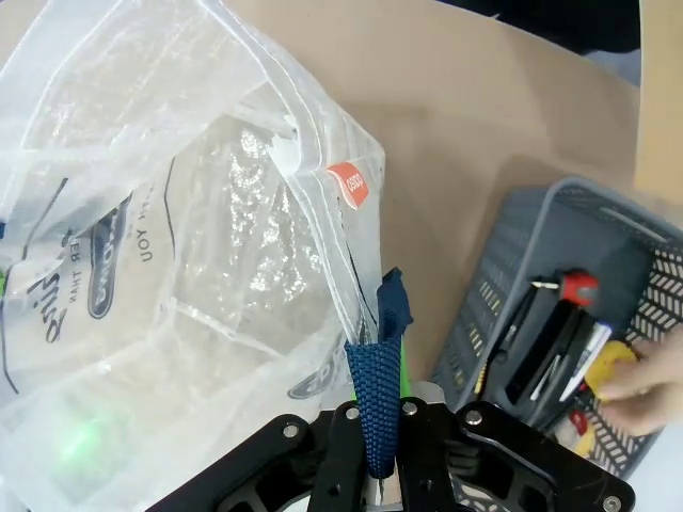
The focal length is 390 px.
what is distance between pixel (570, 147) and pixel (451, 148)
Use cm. About 12.8 centimetres
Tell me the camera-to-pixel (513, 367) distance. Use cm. About 37.7 centimetres
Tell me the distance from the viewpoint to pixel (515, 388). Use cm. About 36.7 centimetres
